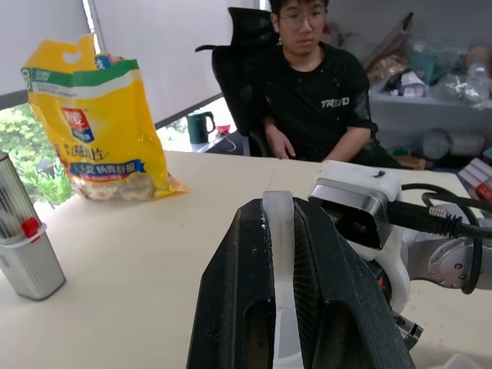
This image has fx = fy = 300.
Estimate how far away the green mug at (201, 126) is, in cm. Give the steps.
Real size ≈ 14.8 cm
Opposite edges: (199, 114), (204, 142)
Apparent size = √((204 − 199)² + (142 − 114)²) = 28 px
Distance from the camera = focal length × real size / apparent size = 300 × 14.8 / 28 = 158.6 cm
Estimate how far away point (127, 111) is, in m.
0.49
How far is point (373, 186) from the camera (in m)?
0.16
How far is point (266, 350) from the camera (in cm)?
6.2
